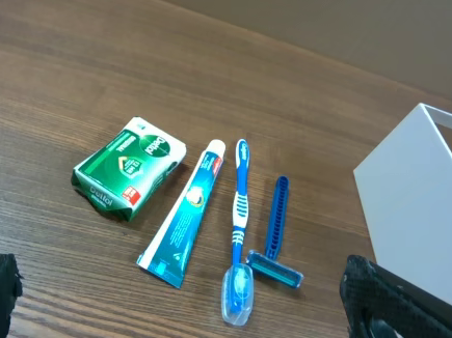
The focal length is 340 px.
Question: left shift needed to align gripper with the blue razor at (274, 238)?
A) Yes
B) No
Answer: B

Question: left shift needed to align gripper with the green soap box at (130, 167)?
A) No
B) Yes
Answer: B

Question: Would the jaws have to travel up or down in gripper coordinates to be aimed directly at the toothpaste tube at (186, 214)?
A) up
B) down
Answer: B

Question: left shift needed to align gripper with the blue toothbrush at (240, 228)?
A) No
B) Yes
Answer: A

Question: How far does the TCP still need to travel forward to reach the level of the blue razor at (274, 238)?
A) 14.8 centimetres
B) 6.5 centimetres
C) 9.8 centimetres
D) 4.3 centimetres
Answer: A

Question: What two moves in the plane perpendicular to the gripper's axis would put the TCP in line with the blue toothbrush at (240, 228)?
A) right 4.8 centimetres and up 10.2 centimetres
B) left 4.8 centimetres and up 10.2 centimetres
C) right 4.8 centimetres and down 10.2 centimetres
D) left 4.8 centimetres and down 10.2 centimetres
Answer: C

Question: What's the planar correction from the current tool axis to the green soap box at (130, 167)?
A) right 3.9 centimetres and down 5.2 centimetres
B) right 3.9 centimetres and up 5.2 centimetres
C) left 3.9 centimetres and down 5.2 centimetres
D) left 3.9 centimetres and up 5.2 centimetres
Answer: C

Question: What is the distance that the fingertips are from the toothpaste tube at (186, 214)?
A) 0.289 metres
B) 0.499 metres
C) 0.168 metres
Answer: C

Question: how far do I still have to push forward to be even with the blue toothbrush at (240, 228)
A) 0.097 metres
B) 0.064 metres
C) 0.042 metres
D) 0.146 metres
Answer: D

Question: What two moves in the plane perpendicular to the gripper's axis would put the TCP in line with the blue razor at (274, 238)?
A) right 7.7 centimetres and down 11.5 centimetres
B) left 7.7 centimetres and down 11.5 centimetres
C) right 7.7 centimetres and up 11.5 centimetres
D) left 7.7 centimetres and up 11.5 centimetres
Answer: A

